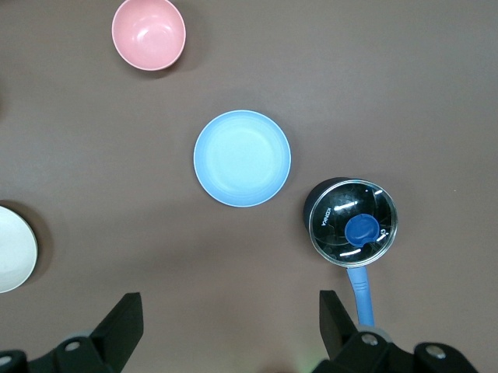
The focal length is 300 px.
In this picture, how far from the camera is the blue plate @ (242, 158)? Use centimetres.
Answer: ~64.0 centimetres.
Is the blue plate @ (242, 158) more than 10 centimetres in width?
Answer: Yep.
